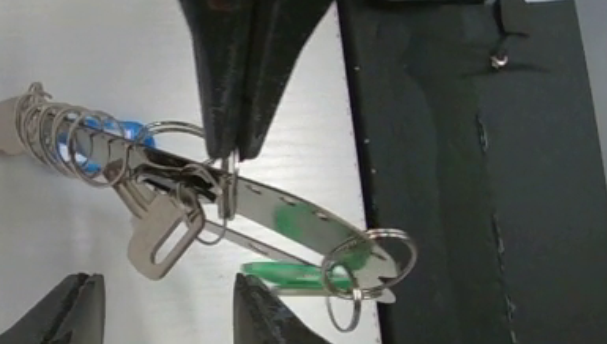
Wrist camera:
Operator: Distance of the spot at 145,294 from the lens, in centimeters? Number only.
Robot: 28.5
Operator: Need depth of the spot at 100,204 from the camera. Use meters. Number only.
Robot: 0.283
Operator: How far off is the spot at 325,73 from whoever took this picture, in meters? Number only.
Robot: 0.332
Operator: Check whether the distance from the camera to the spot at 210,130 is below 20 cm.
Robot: yes
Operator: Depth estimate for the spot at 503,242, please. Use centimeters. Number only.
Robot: 35.5
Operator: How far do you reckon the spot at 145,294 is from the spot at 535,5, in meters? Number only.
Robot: 0.248
